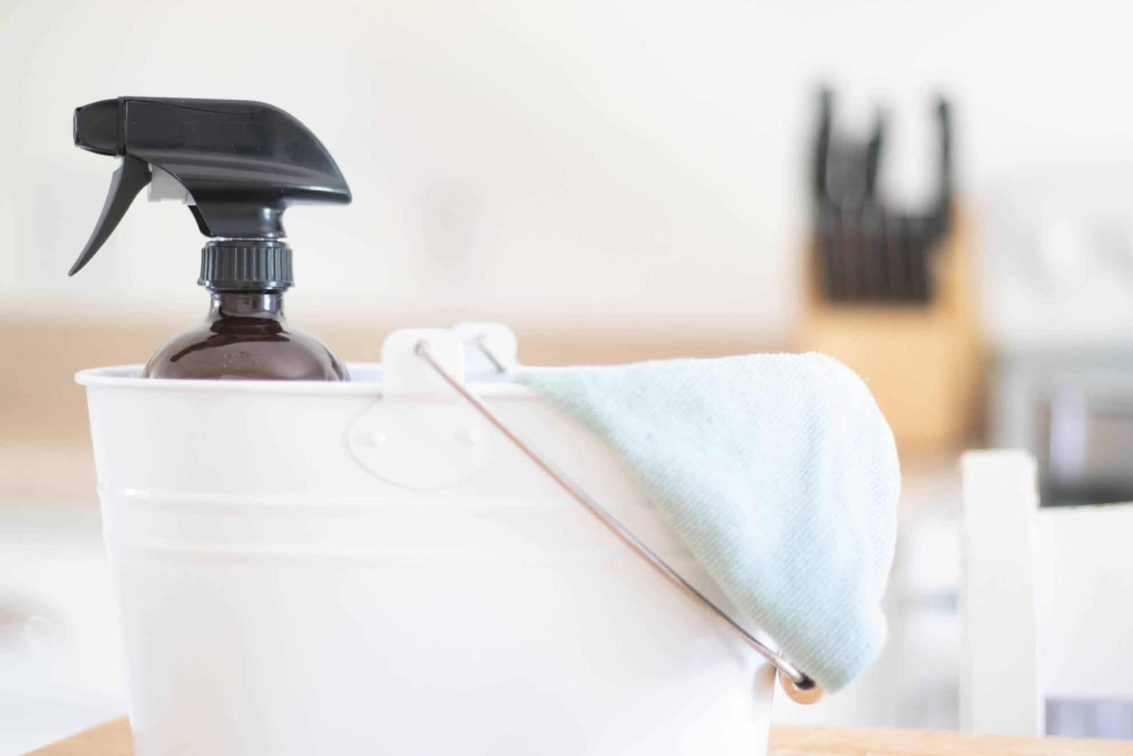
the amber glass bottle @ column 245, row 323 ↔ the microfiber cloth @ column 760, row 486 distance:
19 cm
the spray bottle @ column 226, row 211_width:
10 cm
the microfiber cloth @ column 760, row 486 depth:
57 cm
